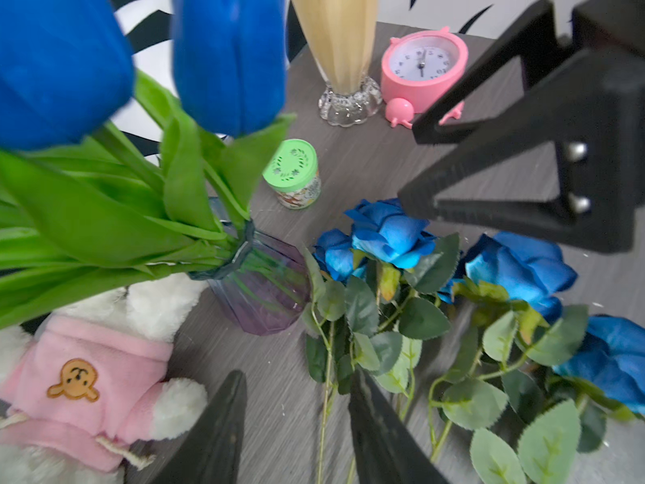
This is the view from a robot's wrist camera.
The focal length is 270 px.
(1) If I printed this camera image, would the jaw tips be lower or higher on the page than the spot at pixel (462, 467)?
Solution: The jaw tips are higher in the camera image.
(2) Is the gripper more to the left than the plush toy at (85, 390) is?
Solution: no
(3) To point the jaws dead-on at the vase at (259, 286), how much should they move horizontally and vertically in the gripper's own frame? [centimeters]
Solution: It's 2.7cm to the left and 4.7cm down in the gripper's frame.
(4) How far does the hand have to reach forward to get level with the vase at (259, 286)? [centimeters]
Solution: Still 11.5cm.
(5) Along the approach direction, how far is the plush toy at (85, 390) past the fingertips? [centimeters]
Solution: Close to 9.1cm.
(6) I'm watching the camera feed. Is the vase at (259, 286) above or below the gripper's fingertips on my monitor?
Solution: The vase at (259, 286) appears above the gripper's fingertips in the photo.
